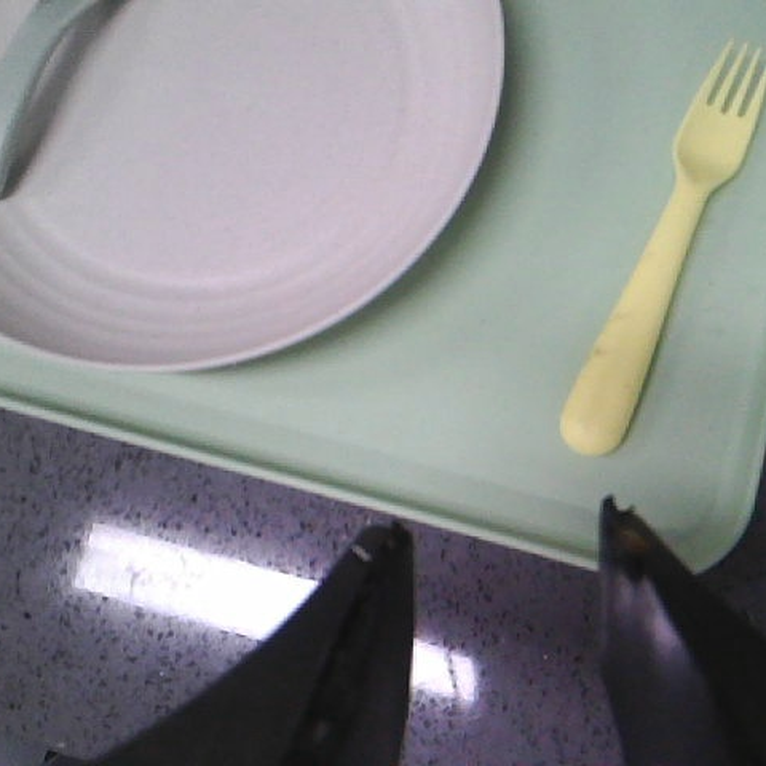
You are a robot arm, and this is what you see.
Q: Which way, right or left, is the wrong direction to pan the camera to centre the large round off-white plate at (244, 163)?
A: right
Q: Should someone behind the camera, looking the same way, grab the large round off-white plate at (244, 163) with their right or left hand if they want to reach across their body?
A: right
